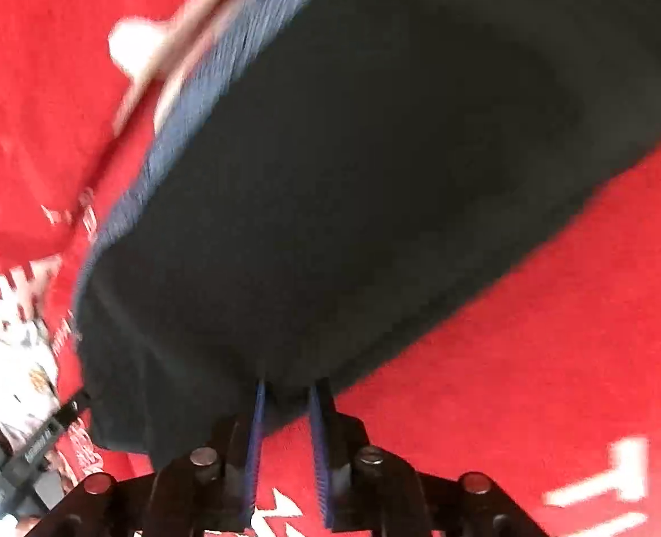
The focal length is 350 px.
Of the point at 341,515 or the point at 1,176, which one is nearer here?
the point at 341,515

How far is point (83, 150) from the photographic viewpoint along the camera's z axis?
234 millimetres

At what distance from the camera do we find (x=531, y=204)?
100 millimetres

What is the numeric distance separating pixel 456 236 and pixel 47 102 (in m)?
0.273

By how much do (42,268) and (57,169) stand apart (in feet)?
0.971

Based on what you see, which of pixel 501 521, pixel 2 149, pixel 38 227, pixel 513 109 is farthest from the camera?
pixel 38 227

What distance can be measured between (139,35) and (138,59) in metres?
0.022

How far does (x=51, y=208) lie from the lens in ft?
0.930

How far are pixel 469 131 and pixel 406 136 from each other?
2.2cm

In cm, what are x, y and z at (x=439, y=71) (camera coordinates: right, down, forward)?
(4.0, -6.9, 10.6)

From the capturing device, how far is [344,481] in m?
0.069

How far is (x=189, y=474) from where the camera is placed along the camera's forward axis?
6.5 centimetres

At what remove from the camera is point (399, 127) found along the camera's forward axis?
0.114 meters

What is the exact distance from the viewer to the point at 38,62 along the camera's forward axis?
5.57 inches

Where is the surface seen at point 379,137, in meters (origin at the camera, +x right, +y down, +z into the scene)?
(0.018, -0.046, 0.117)

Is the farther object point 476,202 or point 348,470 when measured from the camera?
point 476,202

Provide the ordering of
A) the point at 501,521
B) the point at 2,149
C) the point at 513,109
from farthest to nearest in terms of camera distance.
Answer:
the point at 2,149, the point at 513,109, the point at 501,521

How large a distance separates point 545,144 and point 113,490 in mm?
154

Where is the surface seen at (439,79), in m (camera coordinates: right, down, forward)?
(0.040, -0.066, 0.106)

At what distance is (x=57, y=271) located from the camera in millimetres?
426

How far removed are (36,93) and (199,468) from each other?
0.872 ft

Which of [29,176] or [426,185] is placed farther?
[29,176]

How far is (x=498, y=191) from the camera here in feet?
0.339
